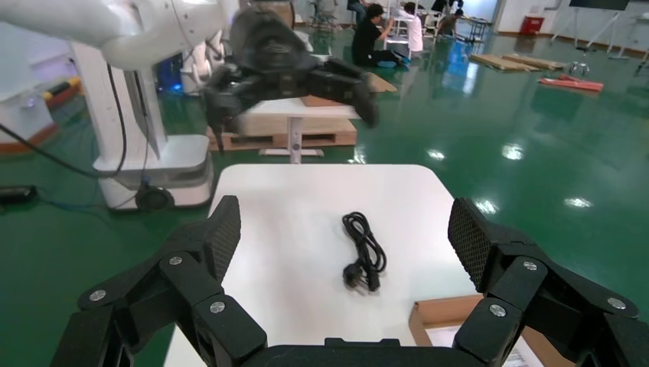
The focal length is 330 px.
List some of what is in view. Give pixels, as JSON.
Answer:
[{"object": "box", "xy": [444, 321]}, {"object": "power cord", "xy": [365, 262]}]

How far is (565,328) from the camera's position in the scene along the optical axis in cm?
9.5
